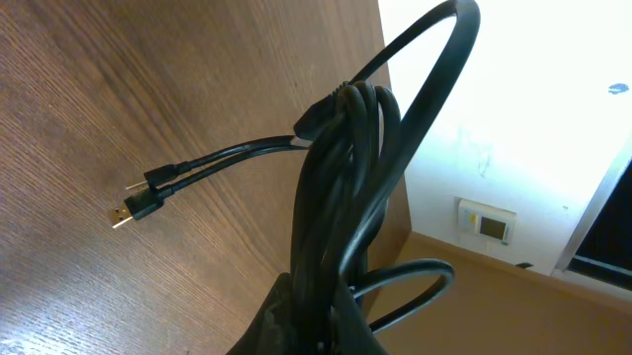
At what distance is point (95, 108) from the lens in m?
0.241

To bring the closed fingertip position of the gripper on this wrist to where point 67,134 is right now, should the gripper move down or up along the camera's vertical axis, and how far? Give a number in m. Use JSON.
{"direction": "up", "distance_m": 0.066}

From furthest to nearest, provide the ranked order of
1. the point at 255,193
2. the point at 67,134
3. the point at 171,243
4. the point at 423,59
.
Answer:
the point at 423,59
the point at 255,193
the point at 171,243
the point at 67,134

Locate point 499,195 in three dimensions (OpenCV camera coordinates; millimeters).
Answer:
(399, 38, 697)

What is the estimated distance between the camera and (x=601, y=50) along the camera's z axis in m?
0.408

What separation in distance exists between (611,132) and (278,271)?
21.34 inches

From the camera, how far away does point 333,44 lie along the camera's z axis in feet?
1.494

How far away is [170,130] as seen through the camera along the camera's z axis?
11.56 inches

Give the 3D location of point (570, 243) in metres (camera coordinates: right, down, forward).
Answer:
(0.551, 0.141, 0.690)

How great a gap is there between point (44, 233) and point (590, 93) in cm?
64.9

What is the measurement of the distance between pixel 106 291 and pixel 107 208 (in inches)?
3.10

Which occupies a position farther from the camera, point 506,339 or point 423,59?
point 506,339

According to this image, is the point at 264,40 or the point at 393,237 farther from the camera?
the point at 393,237

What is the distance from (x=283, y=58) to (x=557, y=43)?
1.211ft

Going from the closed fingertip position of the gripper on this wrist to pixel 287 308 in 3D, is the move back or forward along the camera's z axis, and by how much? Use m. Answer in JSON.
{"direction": "back", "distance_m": 0.023}

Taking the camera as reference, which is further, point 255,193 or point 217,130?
point 255,193

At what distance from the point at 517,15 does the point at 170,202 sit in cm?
49.4

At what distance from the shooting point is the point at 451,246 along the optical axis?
94.5cm

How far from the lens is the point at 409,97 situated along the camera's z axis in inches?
24.90

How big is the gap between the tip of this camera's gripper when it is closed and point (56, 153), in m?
0.236

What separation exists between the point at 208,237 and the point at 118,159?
0.135 m

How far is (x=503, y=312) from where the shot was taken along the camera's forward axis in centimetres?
80.0

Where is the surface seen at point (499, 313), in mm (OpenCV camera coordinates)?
(460, 341, 801)

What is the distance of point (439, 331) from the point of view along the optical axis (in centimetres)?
81.1

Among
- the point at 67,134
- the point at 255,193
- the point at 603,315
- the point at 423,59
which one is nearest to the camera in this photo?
the point at 67,134

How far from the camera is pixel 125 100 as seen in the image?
257 millimetres

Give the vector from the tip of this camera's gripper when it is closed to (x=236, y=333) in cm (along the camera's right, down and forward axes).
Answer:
(-11.1, 18.3, 34.9)
